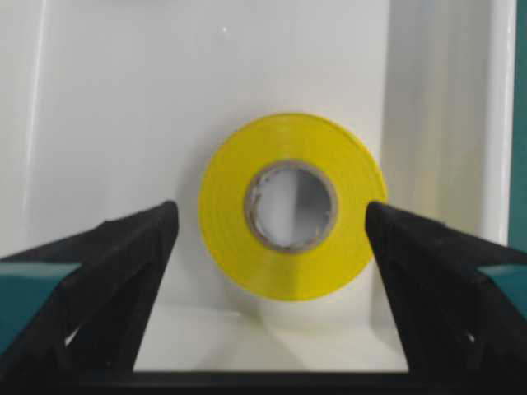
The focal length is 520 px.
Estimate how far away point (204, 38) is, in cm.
23.3
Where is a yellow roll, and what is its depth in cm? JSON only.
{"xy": [310, 273], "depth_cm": 20.3}
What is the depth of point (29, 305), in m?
0.09
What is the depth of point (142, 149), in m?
0.23
